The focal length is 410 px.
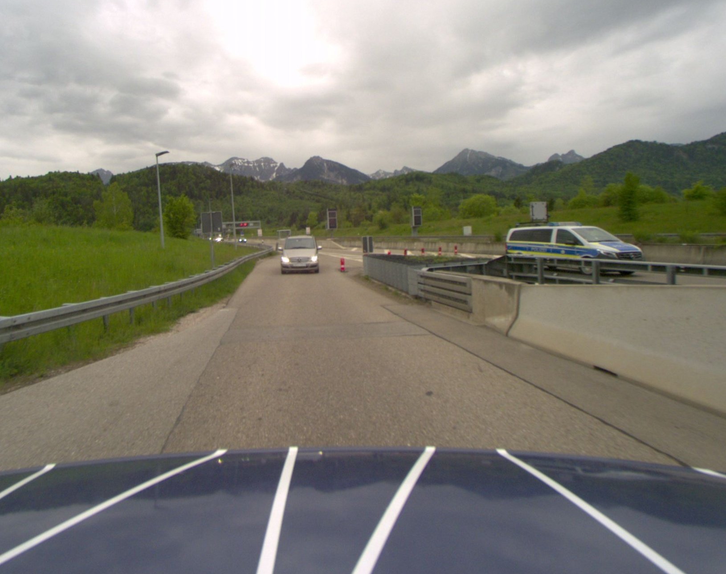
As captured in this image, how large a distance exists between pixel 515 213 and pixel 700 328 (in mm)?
76192

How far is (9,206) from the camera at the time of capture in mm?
28278

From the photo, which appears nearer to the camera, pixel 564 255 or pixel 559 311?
pixel 559 311

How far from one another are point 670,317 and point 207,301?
1055cm

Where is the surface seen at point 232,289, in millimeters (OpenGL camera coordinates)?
(-4734, -117, -13944)

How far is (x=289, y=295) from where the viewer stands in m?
12.8

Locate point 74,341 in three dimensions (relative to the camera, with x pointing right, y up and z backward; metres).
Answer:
(-4.60, -0.89, -5.87)

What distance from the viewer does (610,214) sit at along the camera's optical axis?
53726mm

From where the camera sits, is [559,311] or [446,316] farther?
[446,316]

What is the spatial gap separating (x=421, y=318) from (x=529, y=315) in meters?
2.81

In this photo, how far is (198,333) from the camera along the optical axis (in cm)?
763

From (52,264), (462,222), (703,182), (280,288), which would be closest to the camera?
(52,264)

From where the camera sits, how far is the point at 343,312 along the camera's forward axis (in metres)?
9.66

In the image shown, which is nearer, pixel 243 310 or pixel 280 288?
pixel 243 310

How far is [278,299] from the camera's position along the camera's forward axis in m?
11.9

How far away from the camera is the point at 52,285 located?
9.05 m

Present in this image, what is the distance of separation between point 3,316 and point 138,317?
7.81 ft

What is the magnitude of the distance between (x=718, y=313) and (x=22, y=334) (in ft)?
24.1

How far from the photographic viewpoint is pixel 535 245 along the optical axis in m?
18.3

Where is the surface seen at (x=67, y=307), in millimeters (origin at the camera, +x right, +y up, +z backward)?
(-5968, -444, -7355)

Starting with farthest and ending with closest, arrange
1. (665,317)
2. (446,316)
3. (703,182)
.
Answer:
(703,182) > (446,316) > (665,317)

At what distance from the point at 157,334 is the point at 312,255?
1313 centimetres

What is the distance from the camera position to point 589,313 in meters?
5.44
